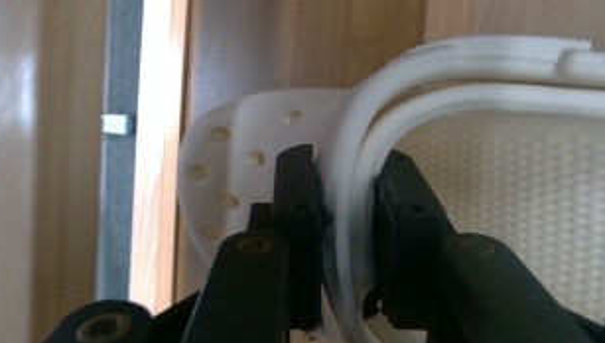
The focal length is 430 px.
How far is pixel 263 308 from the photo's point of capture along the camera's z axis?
0.062 metres

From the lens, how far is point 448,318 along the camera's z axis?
74mm

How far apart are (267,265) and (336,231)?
0.095 ft

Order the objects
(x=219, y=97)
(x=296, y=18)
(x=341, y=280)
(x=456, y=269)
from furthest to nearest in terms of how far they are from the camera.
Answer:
1. (x=219, y=97)
2. (x=296, y=18)
3. (x=341, y=280)
4. (x=456, y=269)

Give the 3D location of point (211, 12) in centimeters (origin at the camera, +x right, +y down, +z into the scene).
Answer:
(-6.4, -11.3, 31.0)

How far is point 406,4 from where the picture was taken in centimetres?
22.3

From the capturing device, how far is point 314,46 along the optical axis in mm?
258

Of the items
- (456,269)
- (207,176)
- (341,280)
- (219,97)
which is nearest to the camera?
(456,269)

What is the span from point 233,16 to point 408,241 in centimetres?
25.5

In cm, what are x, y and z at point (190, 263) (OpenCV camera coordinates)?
(-8.5, 6.9, 32.2)

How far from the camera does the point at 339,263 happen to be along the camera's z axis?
3.82 inches

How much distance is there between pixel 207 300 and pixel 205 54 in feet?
0.902

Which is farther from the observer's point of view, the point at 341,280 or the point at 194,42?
the point at 194,42

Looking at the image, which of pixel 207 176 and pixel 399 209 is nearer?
pixel 399 209

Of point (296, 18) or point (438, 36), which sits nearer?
point (438, 36)

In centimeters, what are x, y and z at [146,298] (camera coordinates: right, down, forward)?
(-12.9, 10.5, 35.2)

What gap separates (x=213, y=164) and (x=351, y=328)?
87mm

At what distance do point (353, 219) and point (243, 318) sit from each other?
0.150 ft

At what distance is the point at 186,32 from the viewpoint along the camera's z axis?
1.063 feet

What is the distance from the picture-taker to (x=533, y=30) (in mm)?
192

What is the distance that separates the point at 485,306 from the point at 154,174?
322mm

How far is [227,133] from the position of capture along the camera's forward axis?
0.160m

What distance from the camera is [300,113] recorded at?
14.9cm
